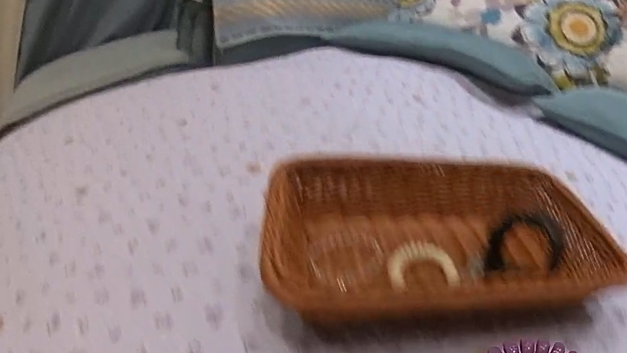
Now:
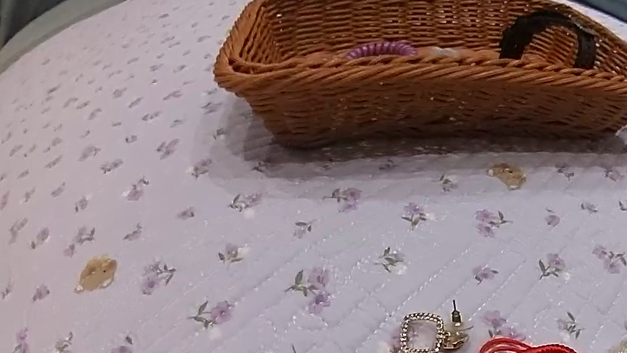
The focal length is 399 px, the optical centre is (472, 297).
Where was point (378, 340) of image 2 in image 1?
out of view
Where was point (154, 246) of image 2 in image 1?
out of view
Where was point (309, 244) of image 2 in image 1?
out of view
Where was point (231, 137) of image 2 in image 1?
[268, 312]
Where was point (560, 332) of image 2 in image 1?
out of view
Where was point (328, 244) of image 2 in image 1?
out of view
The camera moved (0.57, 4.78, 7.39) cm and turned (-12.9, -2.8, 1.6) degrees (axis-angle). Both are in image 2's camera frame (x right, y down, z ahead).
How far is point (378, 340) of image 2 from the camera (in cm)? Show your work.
In image 1: out of view, so can't triangulate
Estimated depth ≈ 13.4 cm
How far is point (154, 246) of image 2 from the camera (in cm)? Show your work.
In image 1: out of view, so can't triangulate
Estimated depth ≈ 13.0 cm
